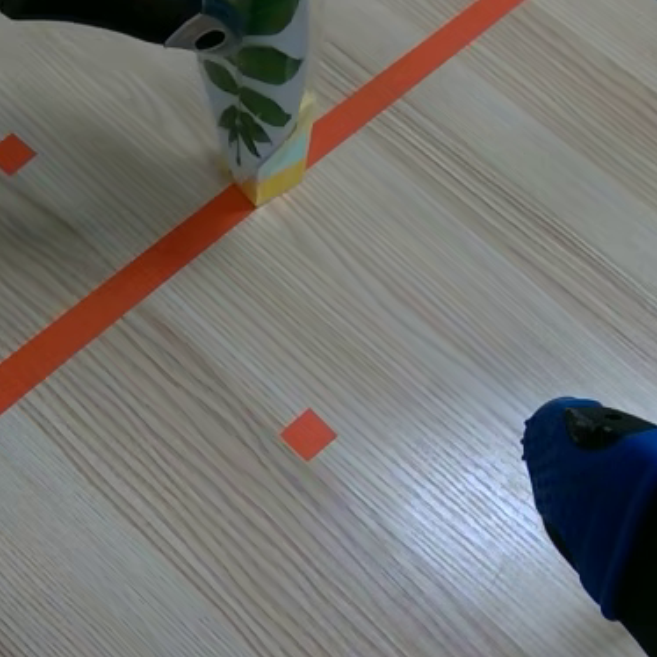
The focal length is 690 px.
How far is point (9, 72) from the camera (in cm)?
38.2
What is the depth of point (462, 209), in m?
0.387
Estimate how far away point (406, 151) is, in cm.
39.7
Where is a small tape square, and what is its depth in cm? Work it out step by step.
Location: (308, 434)
Endpoints: (292, 451), (323, 419)
Size in the image = sqrt((323 - 292)**2 + (451 - 419)**2) = 45 px
Actual size ~ 2.1 cm
Distance from the camera = focal length * actual size / size in the image = 690 * 2.1 / 45 = 32.2 cm
